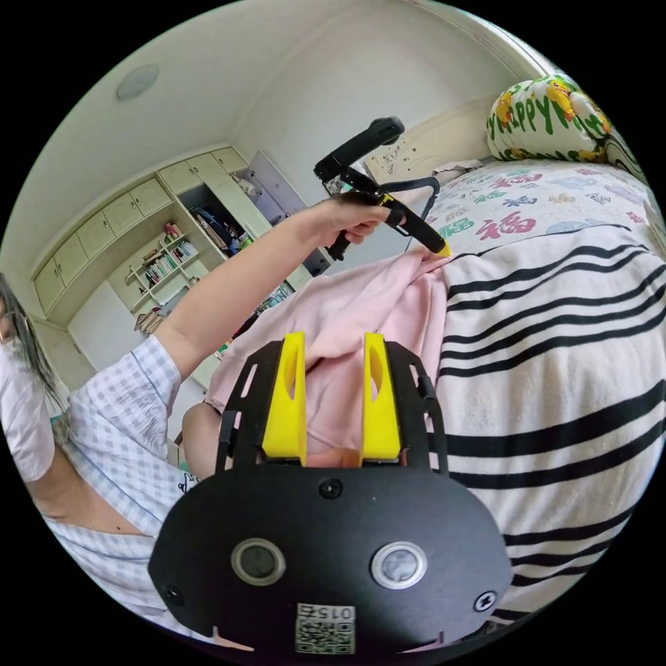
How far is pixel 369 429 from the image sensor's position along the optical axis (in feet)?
0.212

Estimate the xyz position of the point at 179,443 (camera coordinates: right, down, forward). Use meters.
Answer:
(-2.169, 1.531, 1.981)

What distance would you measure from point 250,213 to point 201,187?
0.847 metres

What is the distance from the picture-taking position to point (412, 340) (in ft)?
0.661

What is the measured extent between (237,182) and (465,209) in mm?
3250

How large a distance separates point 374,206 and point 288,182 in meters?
3.065

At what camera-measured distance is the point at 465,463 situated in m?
0.092

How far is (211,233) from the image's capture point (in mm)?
2031

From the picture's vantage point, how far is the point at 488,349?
0.129m

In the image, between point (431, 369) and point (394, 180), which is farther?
point (394, 180)

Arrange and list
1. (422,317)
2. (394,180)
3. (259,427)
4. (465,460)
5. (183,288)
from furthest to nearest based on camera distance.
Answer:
(183,288) → (394,180) → (422,317) → (465,460) → (259,427)

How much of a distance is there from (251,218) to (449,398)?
3065 mm

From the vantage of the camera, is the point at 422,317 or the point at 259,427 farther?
the point at 422,317

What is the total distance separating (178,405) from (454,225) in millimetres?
3247

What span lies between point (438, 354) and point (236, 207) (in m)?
3.071

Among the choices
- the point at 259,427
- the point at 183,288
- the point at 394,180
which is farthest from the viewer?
the point at 183,288

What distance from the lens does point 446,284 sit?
206 millimetres

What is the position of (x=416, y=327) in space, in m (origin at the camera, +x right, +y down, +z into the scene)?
(0.097, -0.010, 0.212)

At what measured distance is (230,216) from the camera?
2224 millimetres

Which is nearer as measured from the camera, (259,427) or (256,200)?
(259,427)

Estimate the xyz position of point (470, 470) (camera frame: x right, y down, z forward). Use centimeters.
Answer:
(8.7, 8.5, 8.6)

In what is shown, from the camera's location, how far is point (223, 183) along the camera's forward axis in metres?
2.009

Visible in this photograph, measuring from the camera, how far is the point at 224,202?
6.744 feet
